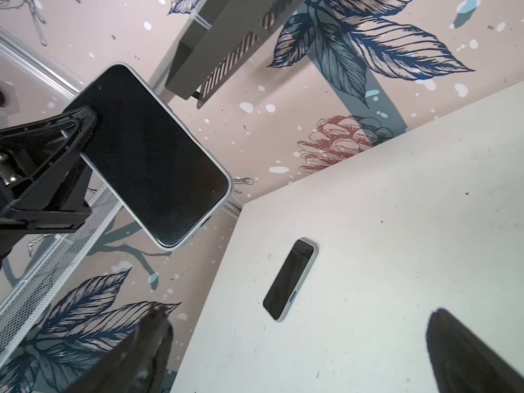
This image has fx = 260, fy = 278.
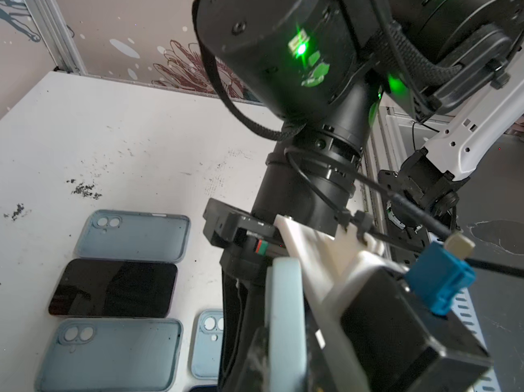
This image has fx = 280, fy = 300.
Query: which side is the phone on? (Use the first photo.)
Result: Left
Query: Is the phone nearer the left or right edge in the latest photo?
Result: Left
